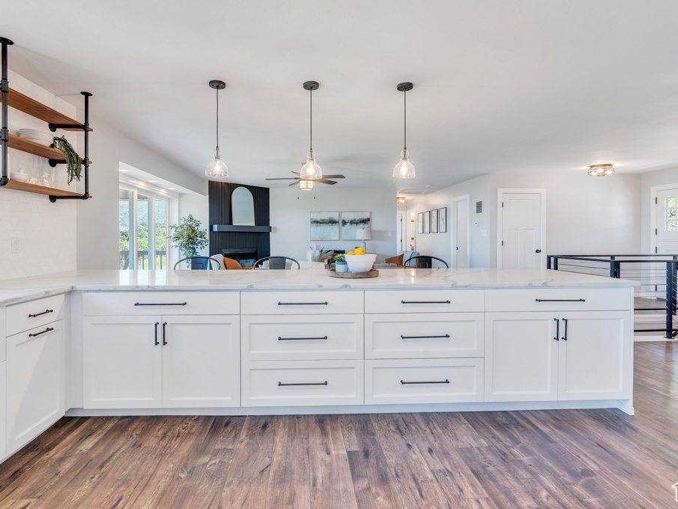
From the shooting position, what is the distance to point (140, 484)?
5.26 feet

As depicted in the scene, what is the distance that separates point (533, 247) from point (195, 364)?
6422 millimetres

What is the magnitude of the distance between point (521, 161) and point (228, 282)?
512cm

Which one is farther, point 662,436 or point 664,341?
point 664,341

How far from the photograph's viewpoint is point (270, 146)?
4675 millimetres

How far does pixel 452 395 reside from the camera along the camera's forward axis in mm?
2280

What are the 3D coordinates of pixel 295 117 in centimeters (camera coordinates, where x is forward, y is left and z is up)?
(355, 41, 130)

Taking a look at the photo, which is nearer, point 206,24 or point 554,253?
point 206,24

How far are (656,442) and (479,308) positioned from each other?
42.8 inches

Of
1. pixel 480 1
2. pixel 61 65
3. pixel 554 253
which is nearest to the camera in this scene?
pixel 480 1

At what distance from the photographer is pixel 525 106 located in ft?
11.0

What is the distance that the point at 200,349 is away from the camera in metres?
2.15

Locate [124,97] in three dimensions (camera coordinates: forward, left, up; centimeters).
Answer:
(294, 172, 125)

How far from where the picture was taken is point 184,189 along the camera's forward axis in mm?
6159

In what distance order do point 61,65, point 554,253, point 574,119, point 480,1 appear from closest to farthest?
1. point 480,1
2. point 61,65
3. point 574,119
4. point 554,253

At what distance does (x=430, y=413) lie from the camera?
2.34m

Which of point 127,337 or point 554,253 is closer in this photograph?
point 127,337

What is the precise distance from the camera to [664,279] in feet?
22.4

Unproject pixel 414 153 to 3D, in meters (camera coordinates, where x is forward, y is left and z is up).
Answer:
(5.16, -1.01, 1.36)

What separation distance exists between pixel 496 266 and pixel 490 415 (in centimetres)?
487

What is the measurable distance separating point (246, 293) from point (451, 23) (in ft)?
6.08

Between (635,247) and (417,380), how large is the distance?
273 inches

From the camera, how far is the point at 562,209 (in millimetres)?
6900
